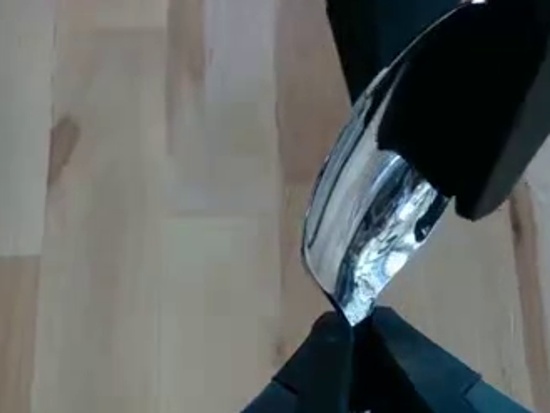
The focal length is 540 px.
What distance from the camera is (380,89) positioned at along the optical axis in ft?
0.300

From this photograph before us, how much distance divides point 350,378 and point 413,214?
36 millimetres

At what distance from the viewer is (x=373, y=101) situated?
9.2 cm

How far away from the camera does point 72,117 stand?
0.722ft

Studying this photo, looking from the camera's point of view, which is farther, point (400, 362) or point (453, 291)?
point (453, 291)

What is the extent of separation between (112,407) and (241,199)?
0.286 ft

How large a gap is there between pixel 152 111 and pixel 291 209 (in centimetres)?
6.8

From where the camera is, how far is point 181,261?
20.2 centimetres

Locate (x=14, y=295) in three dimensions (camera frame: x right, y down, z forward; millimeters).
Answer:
(-94, 32, 199)

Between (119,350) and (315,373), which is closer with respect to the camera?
(315,373)

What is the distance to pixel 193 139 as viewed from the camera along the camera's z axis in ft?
0.713

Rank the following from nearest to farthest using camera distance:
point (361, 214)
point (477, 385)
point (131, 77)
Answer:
point (477, 385)
point (361, 214)
point (131, 77)

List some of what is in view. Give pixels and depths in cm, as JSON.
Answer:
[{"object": "shiny spoon", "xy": [360, 228], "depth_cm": 9.6}]

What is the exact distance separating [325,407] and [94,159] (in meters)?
0.173

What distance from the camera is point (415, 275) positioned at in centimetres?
20.1

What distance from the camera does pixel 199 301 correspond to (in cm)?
19.8

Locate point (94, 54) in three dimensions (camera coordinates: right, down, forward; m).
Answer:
(-0.073, -0.061, 0.229)

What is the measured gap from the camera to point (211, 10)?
0.235 m
